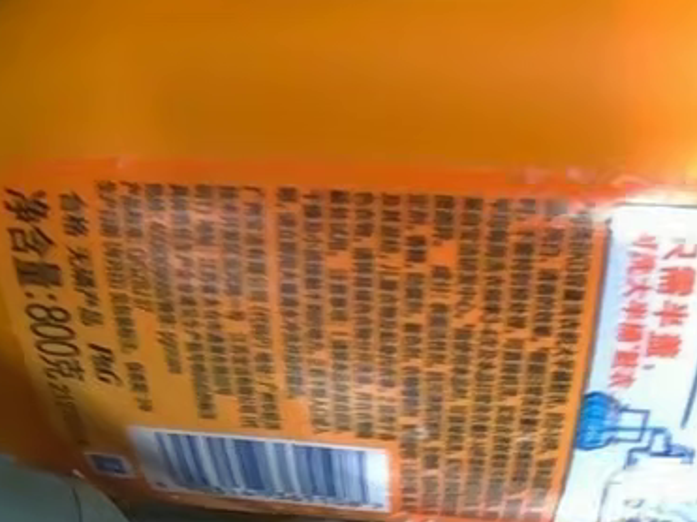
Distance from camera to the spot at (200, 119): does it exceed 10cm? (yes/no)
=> No
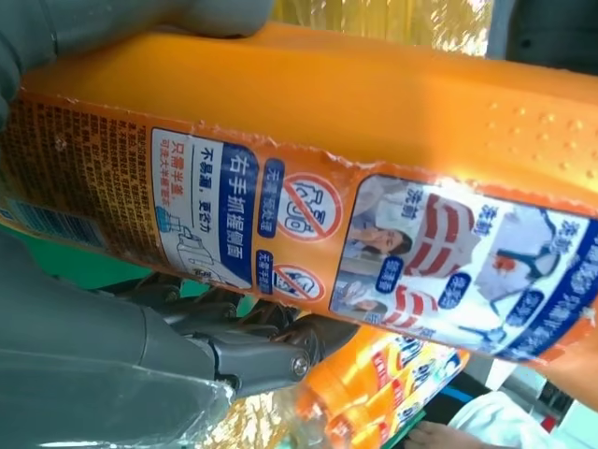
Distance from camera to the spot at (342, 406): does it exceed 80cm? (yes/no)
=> No
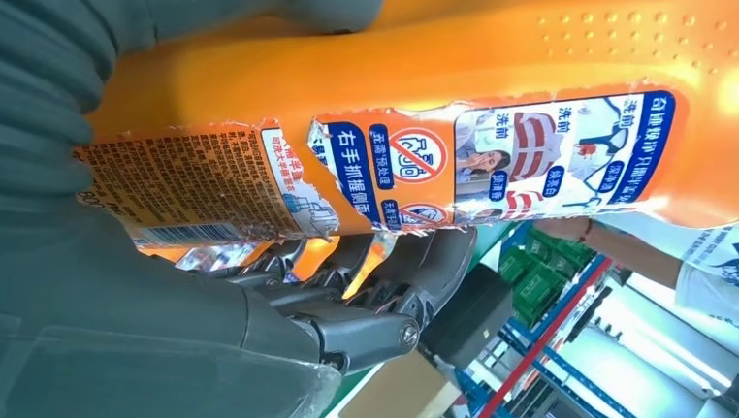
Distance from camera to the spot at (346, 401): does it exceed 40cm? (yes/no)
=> Yes
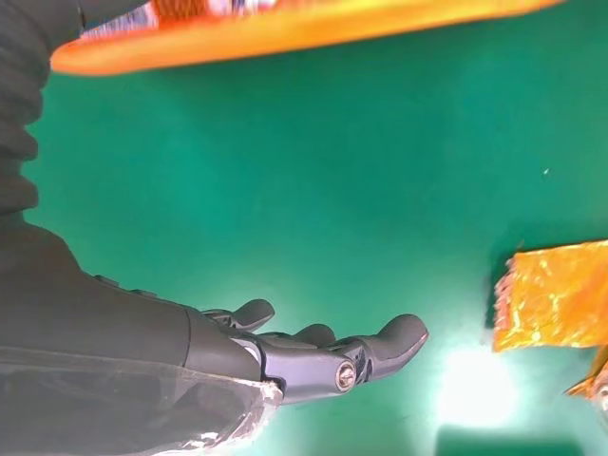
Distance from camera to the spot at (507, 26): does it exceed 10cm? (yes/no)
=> Yes
